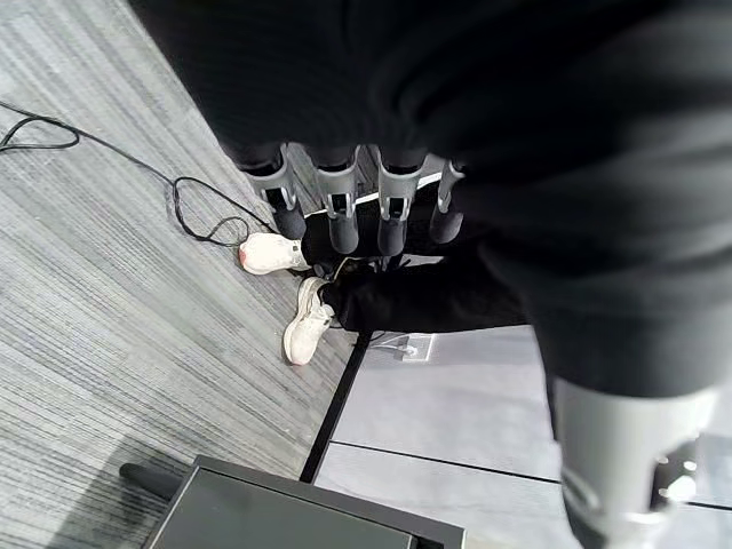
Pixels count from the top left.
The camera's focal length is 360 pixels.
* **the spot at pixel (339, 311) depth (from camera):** 0.934 meters
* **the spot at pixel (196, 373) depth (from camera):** 0.752 meters
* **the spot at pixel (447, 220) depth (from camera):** 0.168 meters
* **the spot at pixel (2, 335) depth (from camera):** 0.509 meters
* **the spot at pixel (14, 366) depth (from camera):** 0.518 meters
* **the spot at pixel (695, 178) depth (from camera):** 0.045 meters
